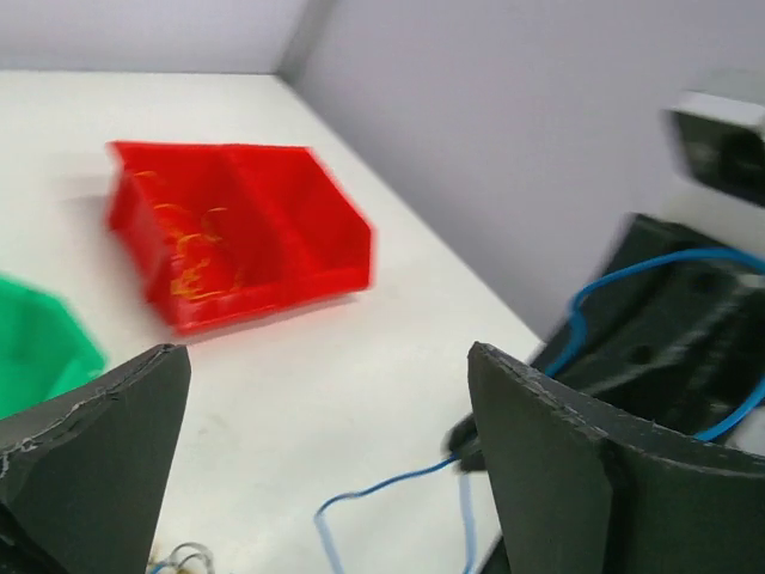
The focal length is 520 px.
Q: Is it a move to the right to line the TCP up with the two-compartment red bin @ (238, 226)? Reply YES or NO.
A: NO
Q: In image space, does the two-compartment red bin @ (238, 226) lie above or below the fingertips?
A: above
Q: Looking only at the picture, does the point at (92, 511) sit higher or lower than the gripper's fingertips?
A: lower
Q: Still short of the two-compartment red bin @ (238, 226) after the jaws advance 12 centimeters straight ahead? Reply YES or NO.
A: YES
